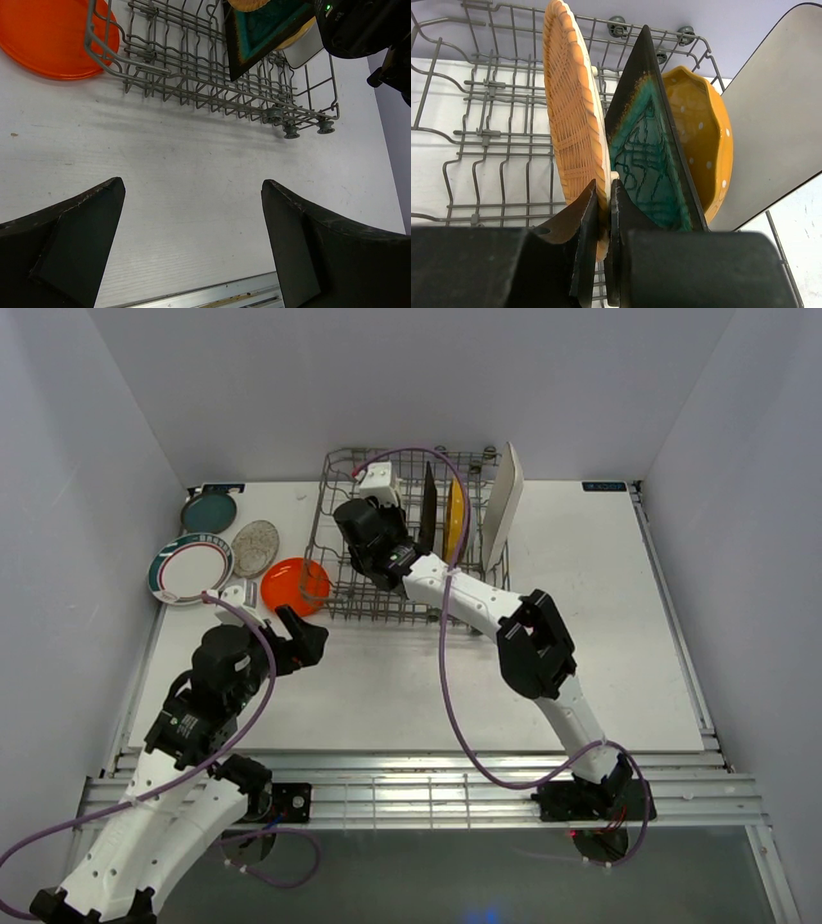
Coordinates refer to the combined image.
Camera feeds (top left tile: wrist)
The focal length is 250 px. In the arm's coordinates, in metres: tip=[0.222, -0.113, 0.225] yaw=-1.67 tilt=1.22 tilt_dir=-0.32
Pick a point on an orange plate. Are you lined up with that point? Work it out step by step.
Orange plate: pixel (45, 38)
Spot straight below the gripper: (115, 207)
Gap right in the image ≈ -0.111 m
Gap up in the image ≈ 0.209 m
Image right, in the arm's axes = (cos(yaw), sin(yaw)) = (cos(-1.67), sin(-1.67)) = (-0.099, -0.995)
Image up, in the arm's axes = (-sin(yaw), cos(yaw)) = (0.995, -0.099)
Move = gap right * image right + gap up * image up = -0.111 * (-0.099, -0.995) + 0.209 * (0.995, -0.099) = (0.219, 0.090) m
Goal = tip + move = (0.222, -0.113) + (0.219, 0.090) = (0.441, -0.023) m
Length of the move = sqrt(0.219^2 + 0.090^2) = 0.237 m
Lined up (within 0.02 m)? 0.237 >= 0.02, so no
